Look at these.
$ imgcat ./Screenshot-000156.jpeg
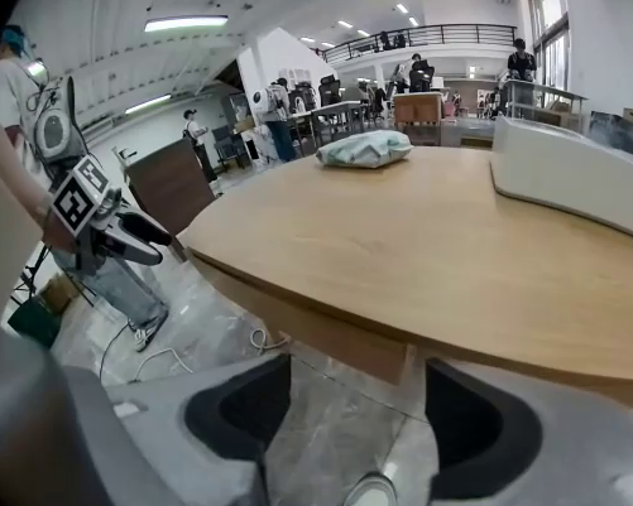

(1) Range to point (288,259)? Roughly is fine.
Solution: approx. 17 cm
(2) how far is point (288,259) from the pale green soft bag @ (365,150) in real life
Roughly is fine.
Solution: approx. 25 cm
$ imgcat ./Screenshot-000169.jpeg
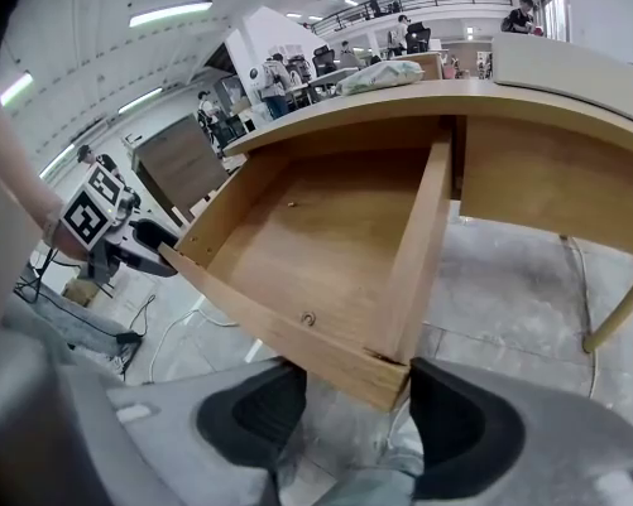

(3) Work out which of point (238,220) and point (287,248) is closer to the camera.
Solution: point (287,248)
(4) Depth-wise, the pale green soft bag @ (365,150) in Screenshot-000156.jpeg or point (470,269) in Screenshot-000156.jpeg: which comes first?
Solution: point (470,269) in Screenshot-000156.jpeg
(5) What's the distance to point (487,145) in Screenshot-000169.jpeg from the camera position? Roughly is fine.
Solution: approx. 11 cm
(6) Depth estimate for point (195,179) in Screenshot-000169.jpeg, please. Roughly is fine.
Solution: approx. 130 cm
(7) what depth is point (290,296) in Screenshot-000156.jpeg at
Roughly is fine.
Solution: approx. 15 cm
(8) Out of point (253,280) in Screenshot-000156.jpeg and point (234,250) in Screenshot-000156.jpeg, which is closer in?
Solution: point (253,280) in Screenshot-000156.jpeg
